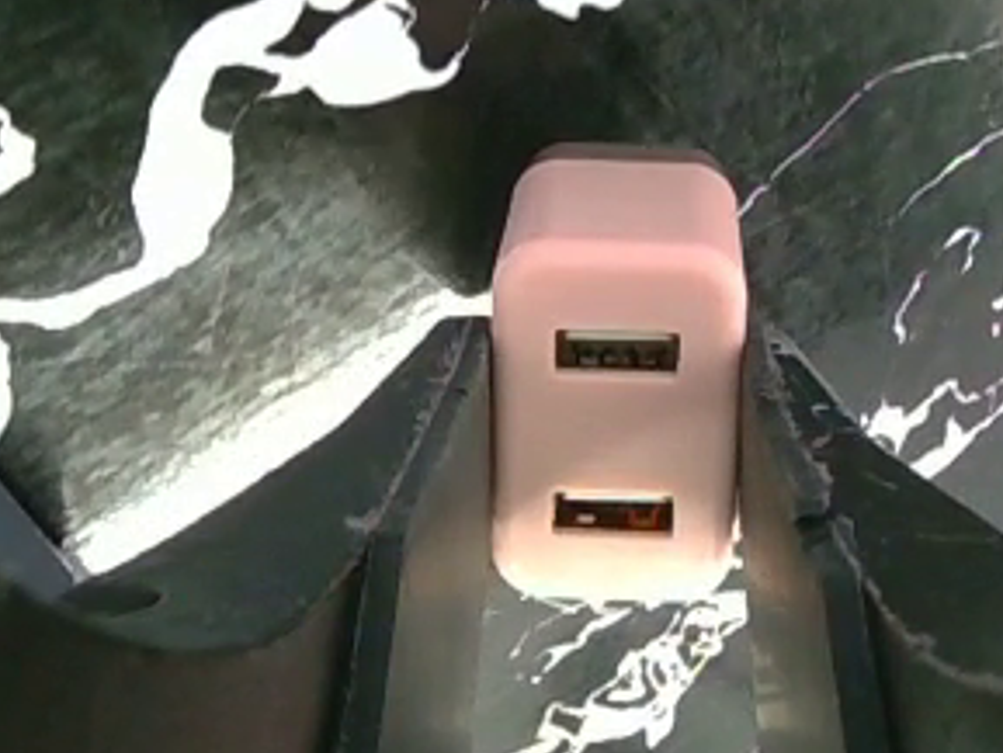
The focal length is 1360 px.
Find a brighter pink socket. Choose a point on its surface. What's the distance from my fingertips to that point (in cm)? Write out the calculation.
Where the fingertips would meet: pixel (619, 365), depth ≈ 14.9 cm
Brighter pink socket: pixel (619, 279), depth ≈ 13.1 cm
Forward = object depth − fingertip depth = 13.1 − 14.9 = -1.8 cm
Right of the fingertips ≈ 0.0 cm
Down from the fingertips ≈ -1.1 cm
Total distance = √(forward² + right² + down²) = √((-1.8)² + 0.0² + (-1.1)²) = 2.1 cm
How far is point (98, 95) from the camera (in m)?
0.158
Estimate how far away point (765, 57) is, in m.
0.193
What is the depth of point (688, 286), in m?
0.131
